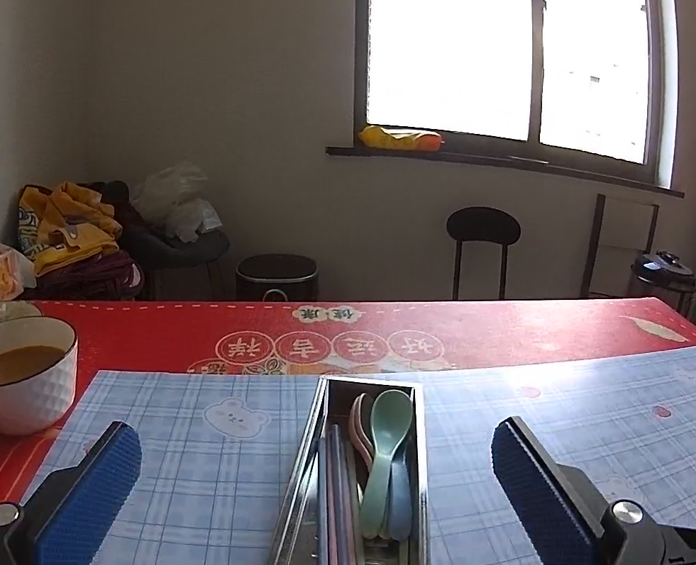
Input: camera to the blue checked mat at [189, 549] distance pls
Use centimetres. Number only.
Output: 24.9
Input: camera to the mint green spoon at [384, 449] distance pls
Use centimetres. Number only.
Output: 33.1
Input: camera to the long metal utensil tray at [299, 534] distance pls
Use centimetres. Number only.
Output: 27.6
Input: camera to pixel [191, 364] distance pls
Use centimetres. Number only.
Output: 48.5
